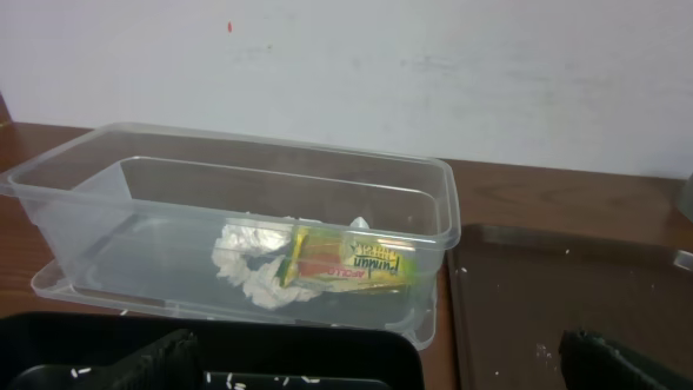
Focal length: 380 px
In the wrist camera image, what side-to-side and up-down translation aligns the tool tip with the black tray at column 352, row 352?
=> 0.018 meters to the left, 0.130 meters down
